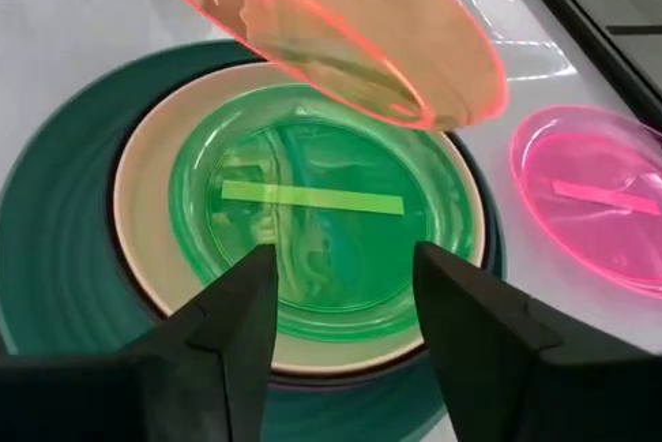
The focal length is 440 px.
| nearest to tool tip (the pink plate @ (613, 210) vs the peach plate @ (143, 175)) | peach plate |
| lateral move to align with the dark green plate @ (55, 246) (inches; count right as positive) | -5.1 |
| distance from fingertips to the small light green plate @ (313, 217) (inches) | 5.1 |
